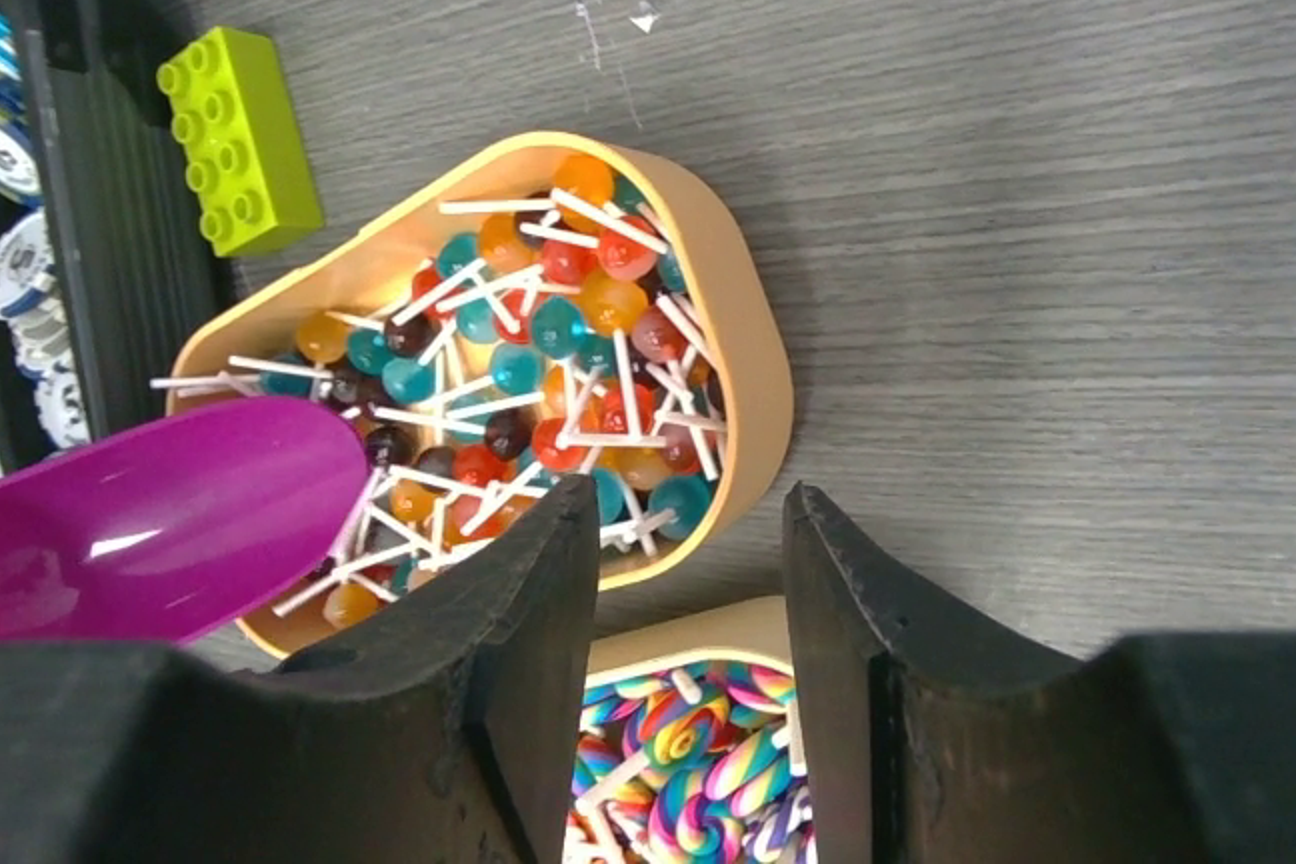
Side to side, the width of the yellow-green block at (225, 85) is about 0.037 meters.
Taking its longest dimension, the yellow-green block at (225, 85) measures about 0.066 meters.
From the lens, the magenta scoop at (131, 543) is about 0.225 meters away.
